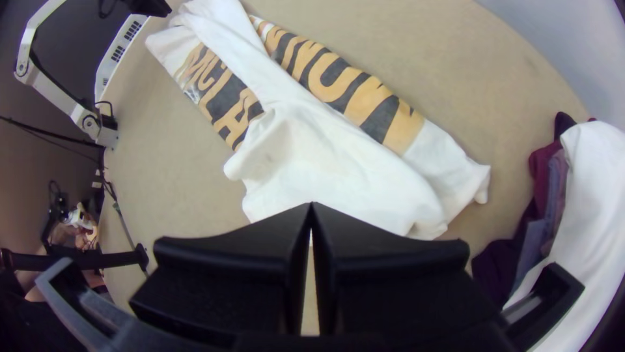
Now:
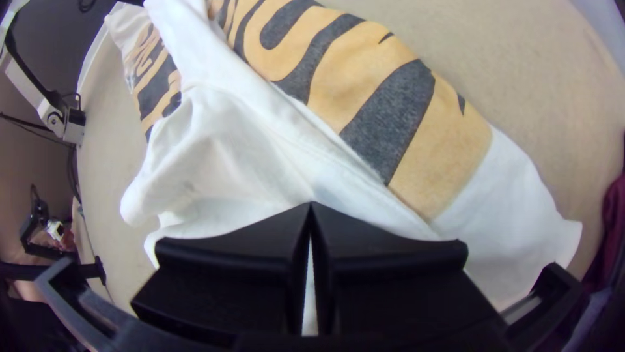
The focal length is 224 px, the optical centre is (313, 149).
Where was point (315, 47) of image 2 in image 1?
[350, 88]
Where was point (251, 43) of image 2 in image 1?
[314, 81]
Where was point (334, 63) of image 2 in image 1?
[359, 97]
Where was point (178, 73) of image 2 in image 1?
[250, 90]
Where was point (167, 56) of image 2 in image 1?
[232, 77]
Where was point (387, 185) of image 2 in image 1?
[381, 143]
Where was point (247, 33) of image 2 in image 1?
[311, 75]
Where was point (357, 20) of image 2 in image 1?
[367, 76]
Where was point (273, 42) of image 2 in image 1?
[328, 83]
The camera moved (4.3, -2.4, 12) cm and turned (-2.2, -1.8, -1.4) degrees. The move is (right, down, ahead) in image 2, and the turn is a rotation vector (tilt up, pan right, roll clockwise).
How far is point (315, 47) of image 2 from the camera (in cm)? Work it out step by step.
Match in image 1: (350, 88)
Lens distortion: too large to triangulate
Estimated depth ≈ 8.4 cm
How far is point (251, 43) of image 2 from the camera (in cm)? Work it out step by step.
Match in image 1: (314, 81)
Lens distortion: too large to triangulate
Estimated depth ≈ 10.4 cm
